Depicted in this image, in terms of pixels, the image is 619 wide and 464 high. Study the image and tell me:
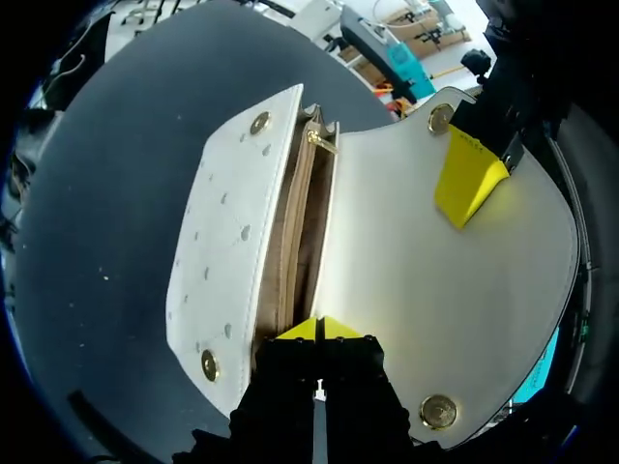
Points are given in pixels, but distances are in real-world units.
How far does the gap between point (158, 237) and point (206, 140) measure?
122 millimetres

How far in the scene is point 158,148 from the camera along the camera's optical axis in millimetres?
151

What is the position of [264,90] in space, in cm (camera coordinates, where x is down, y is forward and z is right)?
(-23.7, 25.1, -8.8)

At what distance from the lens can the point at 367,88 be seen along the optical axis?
0.502 metres

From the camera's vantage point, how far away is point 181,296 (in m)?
0.138

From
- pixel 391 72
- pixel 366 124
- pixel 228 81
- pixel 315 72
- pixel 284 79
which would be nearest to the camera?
pixel 228 81

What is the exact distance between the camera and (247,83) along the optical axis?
23.0 centimetres

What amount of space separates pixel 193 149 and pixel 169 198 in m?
0.064

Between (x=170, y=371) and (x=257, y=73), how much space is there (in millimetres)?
426

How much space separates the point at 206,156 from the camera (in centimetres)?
17.3

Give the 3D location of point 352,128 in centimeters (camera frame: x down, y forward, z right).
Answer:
(-24.4, 39.3, 6.9)

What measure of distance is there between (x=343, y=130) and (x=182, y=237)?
1.143ft

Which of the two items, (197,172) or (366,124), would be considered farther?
(366,124)

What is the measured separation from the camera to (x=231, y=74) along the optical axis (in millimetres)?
213

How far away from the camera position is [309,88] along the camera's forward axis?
0.322 metres

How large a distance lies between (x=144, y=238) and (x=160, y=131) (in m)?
0.120

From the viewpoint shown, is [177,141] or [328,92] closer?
[177,141]

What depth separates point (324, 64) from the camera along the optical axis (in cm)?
37.5

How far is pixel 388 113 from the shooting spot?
22.39 inches

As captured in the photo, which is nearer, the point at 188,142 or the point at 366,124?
the point at 188,142

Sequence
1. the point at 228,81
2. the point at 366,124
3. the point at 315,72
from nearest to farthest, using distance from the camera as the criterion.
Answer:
1. the point at 228,81
2. the point at 315,72
3. the point at 366,124

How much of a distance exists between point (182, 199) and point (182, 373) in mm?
180

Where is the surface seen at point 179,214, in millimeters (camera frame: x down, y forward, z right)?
(-26, 169, -141)
